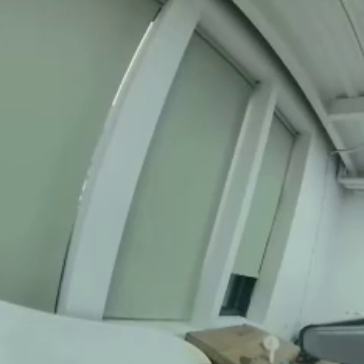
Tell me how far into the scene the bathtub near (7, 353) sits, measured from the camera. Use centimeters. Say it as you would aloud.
sixty-six centimetres
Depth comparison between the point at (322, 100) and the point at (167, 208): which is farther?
the point at (322, 100)
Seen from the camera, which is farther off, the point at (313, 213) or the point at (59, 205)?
the point at (313, 213)
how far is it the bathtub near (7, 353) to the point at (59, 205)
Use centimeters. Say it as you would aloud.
seventy-three centimetres
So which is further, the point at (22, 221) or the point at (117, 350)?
the point at (22, 221)
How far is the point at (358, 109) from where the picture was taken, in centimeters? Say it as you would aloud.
two hundred two centimetres
